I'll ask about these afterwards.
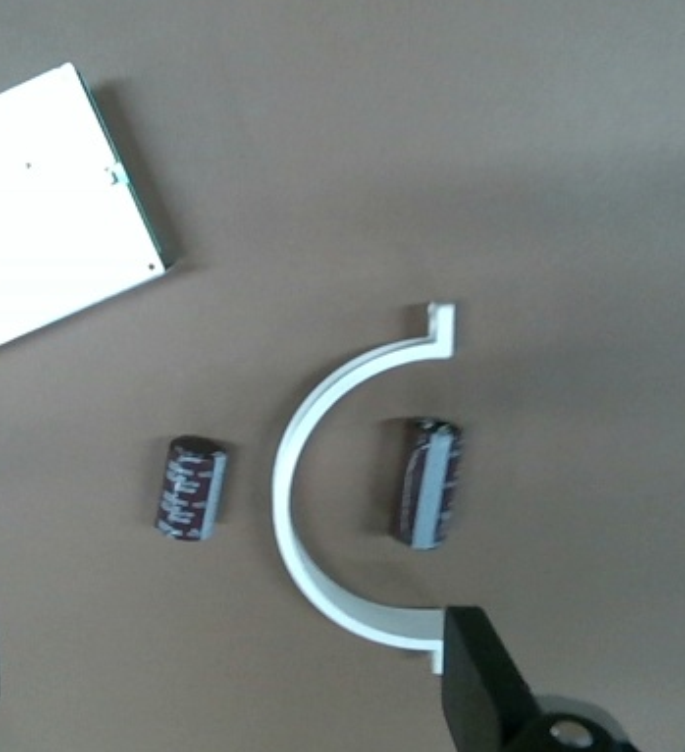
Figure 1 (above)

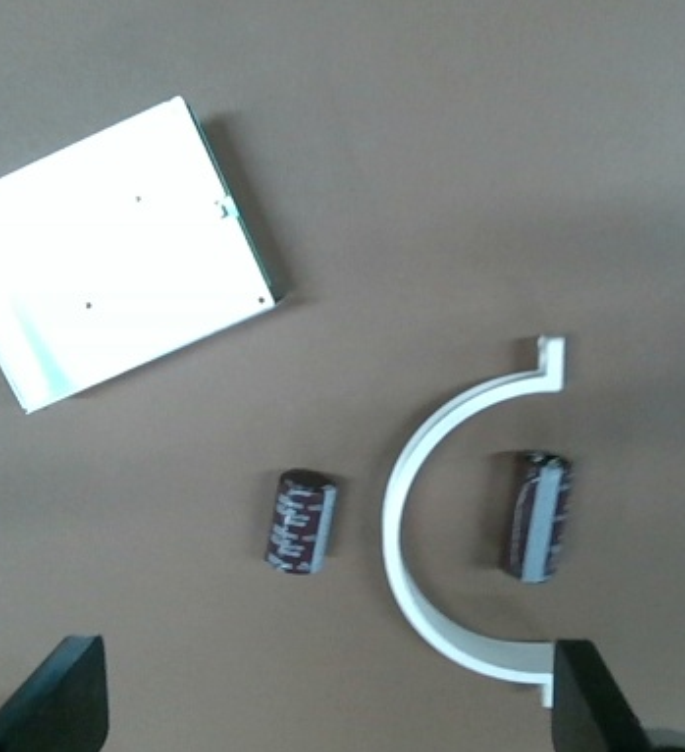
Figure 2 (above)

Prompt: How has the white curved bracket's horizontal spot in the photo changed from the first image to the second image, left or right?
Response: Right.

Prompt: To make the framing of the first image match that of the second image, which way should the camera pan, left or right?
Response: Left.

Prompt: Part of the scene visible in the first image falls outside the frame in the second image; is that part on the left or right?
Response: Right.

